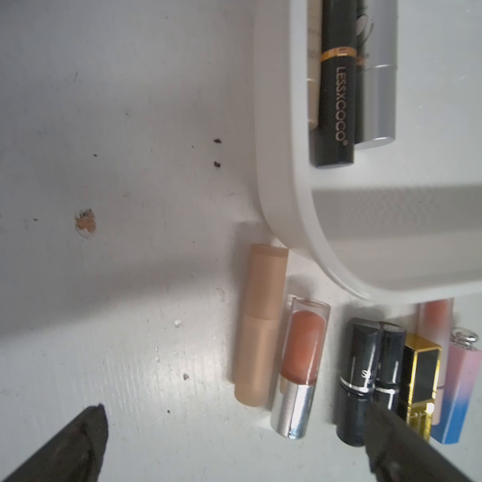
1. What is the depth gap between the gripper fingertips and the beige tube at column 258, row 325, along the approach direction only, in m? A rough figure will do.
Estimated 0.06 m.
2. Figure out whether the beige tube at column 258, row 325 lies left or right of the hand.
Right, no doubt.
